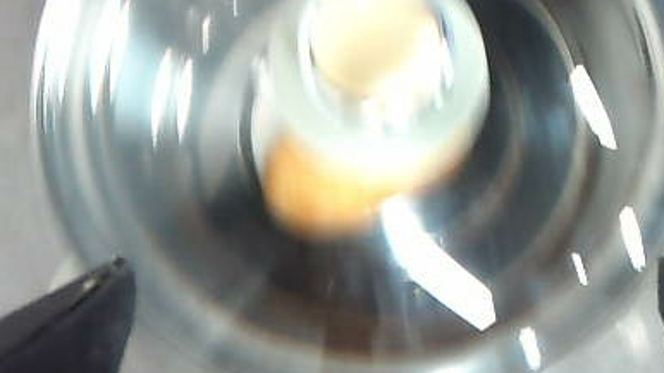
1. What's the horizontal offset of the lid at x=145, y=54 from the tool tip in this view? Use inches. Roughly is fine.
4 inches left
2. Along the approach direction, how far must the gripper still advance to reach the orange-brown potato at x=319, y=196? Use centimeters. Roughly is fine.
16 centimeters
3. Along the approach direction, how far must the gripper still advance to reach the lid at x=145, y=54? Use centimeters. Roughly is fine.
19 centimeters
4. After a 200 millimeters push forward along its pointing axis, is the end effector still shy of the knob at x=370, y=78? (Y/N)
N
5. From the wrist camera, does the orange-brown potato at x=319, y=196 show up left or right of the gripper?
left
